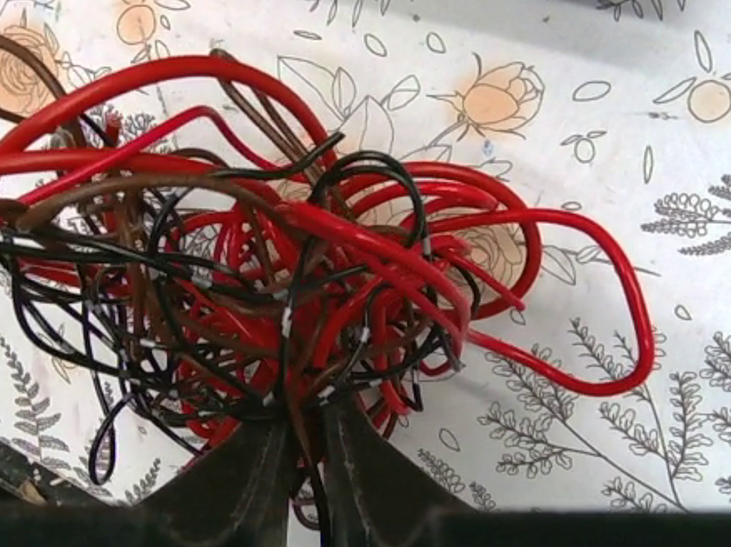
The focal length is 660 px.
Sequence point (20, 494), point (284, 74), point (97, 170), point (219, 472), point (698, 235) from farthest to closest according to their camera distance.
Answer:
1. point (20, 494)
2. point (284, 74)
3. point (698, 235)
4. point (97, 170)
5. point (219, 472)

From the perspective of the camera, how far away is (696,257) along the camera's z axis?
159mm

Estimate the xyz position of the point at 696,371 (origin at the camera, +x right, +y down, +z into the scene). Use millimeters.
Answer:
(78, 23, 159)

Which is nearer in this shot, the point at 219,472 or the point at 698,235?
the point at 219,472

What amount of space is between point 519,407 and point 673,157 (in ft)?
0.228

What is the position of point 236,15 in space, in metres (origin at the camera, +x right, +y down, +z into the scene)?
(-0.036, -0.071, 0.181)

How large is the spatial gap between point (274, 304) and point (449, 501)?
58 mm

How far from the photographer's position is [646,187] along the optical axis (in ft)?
0.527

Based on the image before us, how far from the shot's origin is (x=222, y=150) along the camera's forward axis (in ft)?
0.598

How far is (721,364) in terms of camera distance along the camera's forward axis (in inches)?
6.22

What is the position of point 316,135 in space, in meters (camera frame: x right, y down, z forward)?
(-0.012, -0.033, 0.160)

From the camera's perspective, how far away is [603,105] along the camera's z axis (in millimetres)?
162

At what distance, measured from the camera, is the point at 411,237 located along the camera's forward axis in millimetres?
142

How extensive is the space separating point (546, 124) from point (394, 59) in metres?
0.042

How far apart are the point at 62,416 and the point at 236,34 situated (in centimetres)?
12.7

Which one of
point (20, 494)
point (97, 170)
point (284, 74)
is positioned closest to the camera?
point (97, 170)

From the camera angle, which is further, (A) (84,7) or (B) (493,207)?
(A) (84,7)

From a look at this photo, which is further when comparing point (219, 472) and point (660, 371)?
point (660, 371)

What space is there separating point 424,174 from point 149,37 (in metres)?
0.093

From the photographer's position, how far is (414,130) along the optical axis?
172 millimetres

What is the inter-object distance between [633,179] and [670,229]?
0.048 ft

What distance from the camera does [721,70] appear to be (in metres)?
0.157

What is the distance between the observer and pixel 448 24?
0.169 metres
